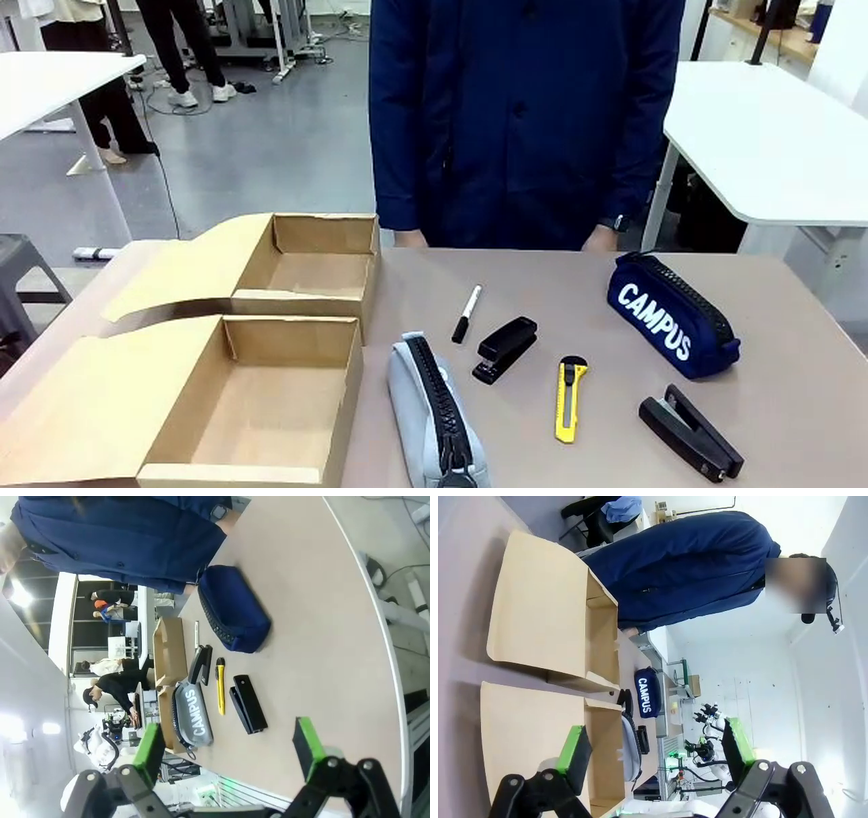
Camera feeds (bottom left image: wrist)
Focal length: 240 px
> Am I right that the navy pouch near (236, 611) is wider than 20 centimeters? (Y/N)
N.
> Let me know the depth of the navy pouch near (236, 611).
The camera is 44.0 centimeters from the navy pouch near (236, 611).
